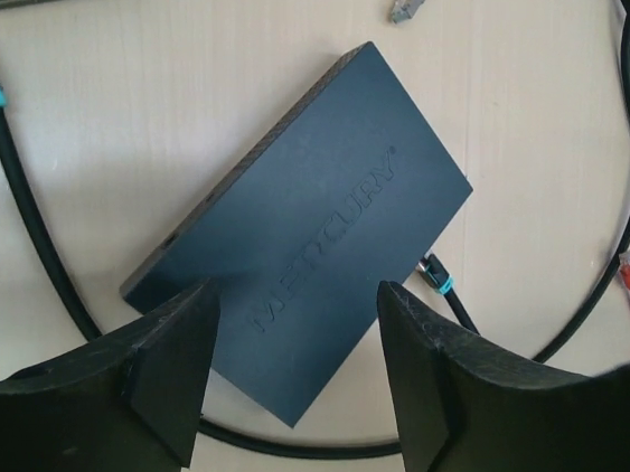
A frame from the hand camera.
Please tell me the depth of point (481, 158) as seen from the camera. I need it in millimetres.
281 millimetres.
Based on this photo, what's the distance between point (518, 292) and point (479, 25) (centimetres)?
17.9 centimetres.
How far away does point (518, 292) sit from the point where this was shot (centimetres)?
30.6 centimetres.
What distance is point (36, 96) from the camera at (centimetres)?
17.0 centimetres.
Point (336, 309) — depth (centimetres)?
21.0 centimetres.
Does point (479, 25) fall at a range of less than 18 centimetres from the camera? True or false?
False.
